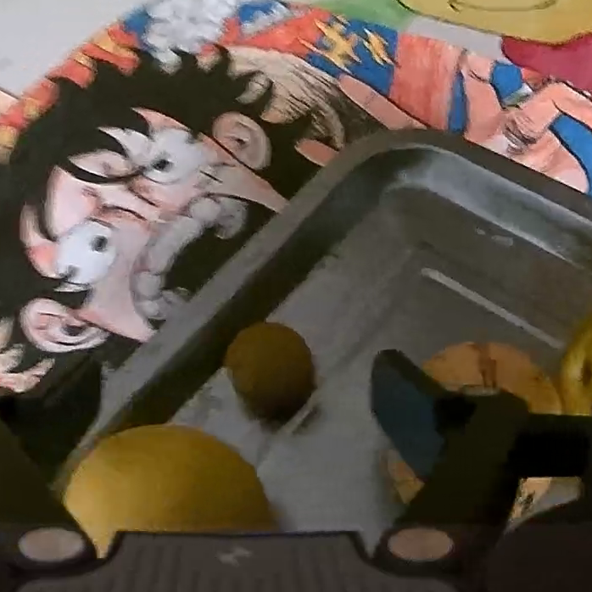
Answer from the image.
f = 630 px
width (the small round brown fruit at column 269, row 369)	1 inch
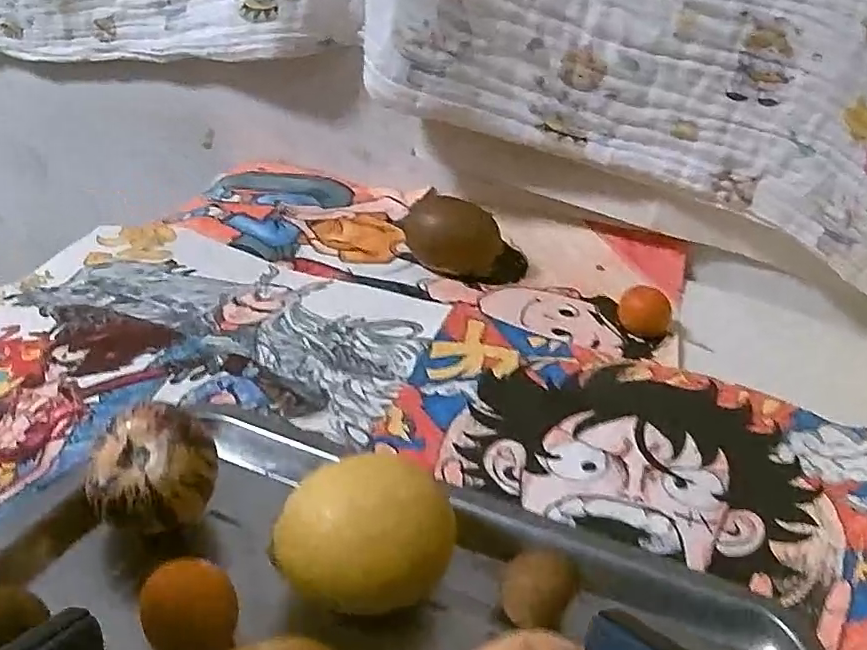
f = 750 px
width (the brown round fruit at column 451, row 232)	3 inches
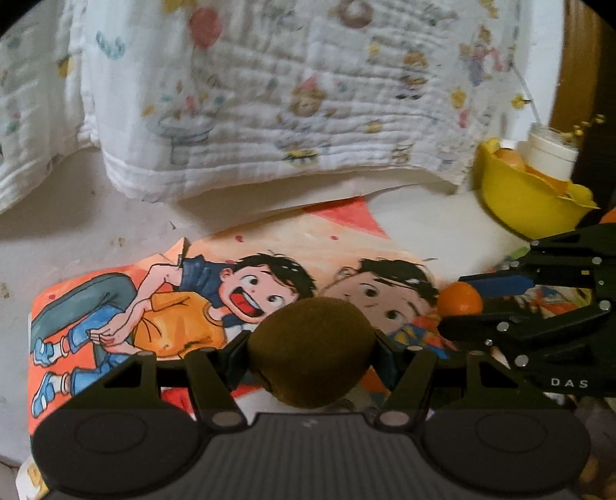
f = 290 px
width (the brown kiwi at column 311, row 351)	2 inches
